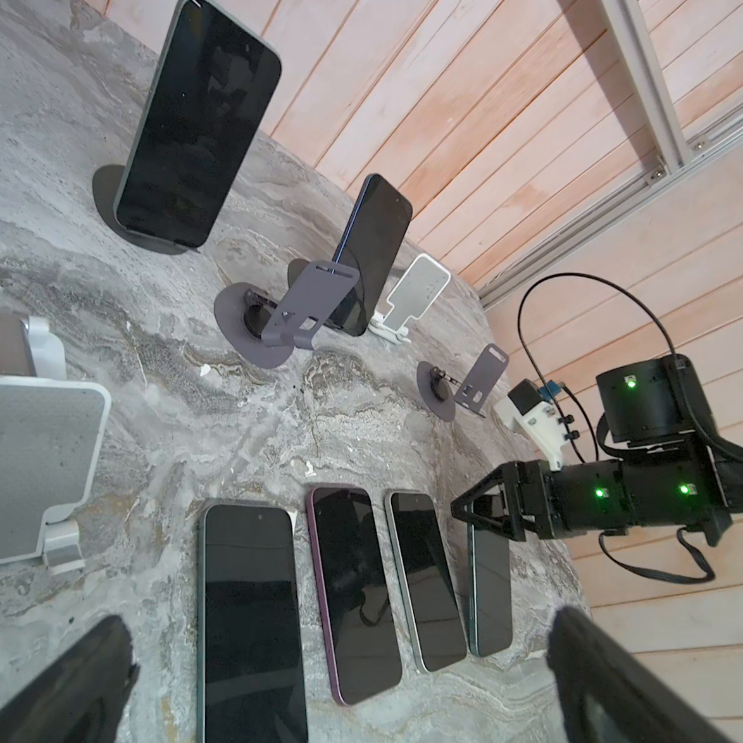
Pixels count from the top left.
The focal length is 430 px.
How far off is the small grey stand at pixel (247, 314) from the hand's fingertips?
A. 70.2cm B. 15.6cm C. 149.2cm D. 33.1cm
D.
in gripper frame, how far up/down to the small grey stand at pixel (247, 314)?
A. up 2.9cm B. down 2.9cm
B.
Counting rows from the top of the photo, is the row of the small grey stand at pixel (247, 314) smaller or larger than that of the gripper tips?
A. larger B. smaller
B.
